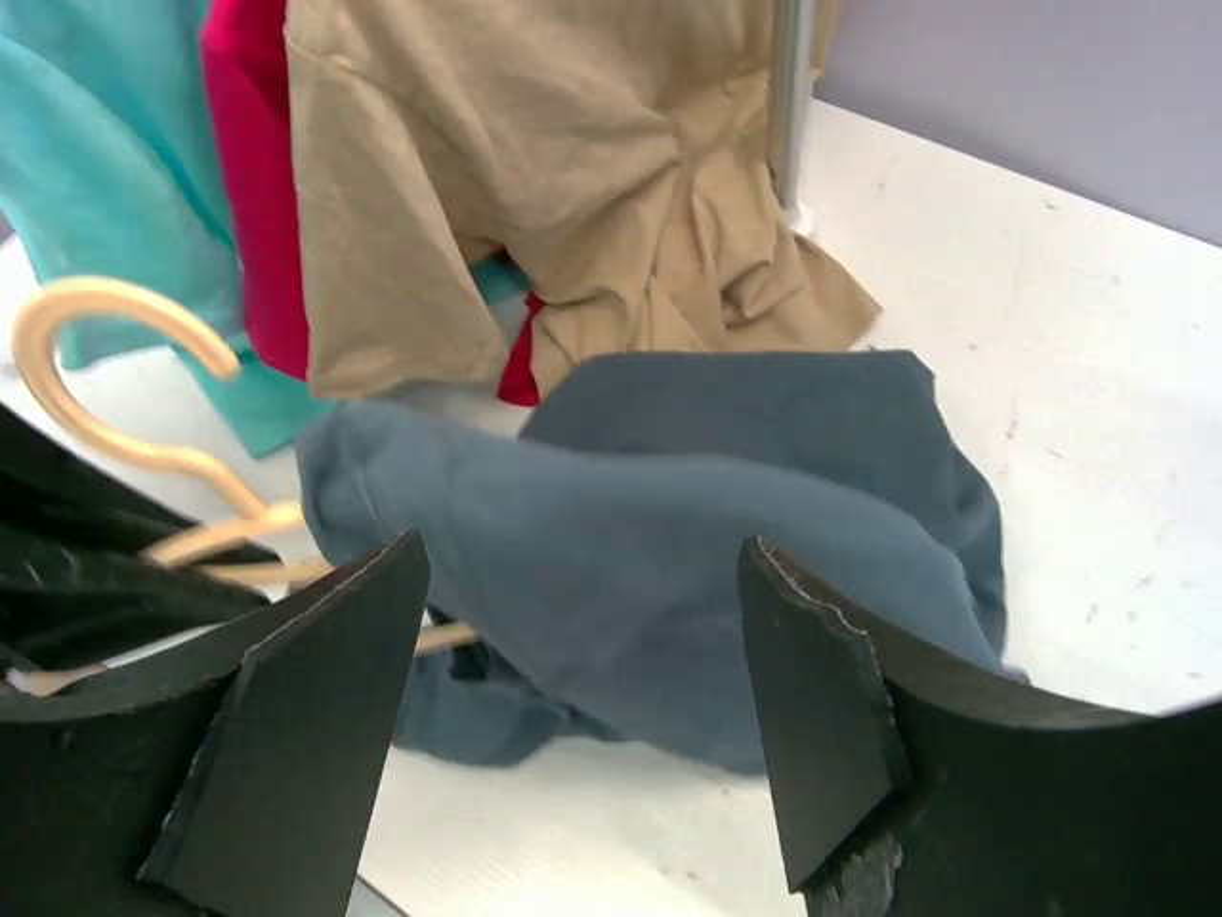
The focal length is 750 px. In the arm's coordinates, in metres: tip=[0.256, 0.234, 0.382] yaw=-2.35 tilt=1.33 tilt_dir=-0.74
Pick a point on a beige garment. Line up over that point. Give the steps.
Beige garment: pixel (583, 134)
Spot straight below the gripper: (700, 739)
Error right in the image ~ -0.029 m
Error up in the image ~ 0.257 m
Image right, in the arm's axes = (cos(yaw), sin(yaw)) = (cos(-2.35), sin(-2.35)) = (-0.703, -0.711)
Image up, in the arm's axes = (-sin(yaw), cos(yaw)) = (0.711, -0.703)
Move = error right * image right + error up * image up = -0.029 * (-0.703, -0.711) + 0.257 * (0.711, -0.703) = (0.203, -0.160) m
Goal = tip + move = (0.256, 0.234) + (0.203, -0.160) = (0.459, 0.074) m
Length of the move = sqrt(0.203**2 + (-0.160)**2) = 0.258 m
Lined up before moving (within 0.02 m)? 0.258 >= 0.02, so no
